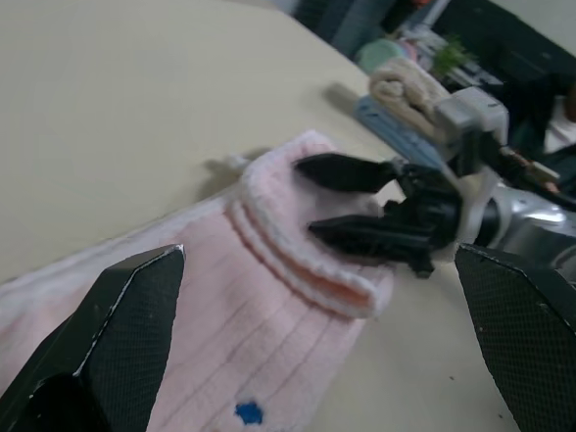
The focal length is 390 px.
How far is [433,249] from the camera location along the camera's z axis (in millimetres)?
248

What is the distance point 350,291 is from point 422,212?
0.07 m

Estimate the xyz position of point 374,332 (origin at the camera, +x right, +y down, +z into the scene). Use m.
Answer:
(0.052, 0.070, 0.230)

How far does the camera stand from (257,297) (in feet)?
0.66

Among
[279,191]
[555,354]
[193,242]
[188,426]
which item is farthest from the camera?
[279,191]

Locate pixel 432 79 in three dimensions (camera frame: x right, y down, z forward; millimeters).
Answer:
(214, -203, 576)

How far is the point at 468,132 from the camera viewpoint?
0.22 m

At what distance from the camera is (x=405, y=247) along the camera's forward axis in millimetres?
236

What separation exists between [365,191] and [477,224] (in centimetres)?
8.7

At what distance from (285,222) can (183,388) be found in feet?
0.38

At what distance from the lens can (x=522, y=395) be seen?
2.85 inches

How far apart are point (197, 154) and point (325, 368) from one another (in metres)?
0.17

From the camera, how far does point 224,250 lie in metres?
0.21

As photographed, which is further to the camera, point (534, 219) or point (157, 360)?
point (534, 219)

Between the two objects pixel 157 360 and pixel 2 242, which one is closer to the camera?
pixel 157 360

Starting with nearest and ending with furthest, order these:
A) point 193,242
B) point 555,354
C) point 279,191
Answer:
point 555,354 < point 193,242 < point 279,191

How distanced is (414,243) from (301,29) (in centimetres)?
67.9

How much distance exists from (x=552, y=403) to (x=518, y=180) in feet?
0.63

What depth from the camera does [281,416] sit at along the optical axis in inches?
6.34

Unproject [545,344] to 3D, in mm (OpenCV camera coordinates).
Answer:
(45, 23, 67)

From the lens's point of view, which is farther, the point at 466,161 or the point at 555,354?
the point at 466,161

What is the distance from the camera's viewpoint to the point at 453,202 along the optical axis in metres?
0.25

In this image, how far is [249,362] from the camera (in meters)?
0.17
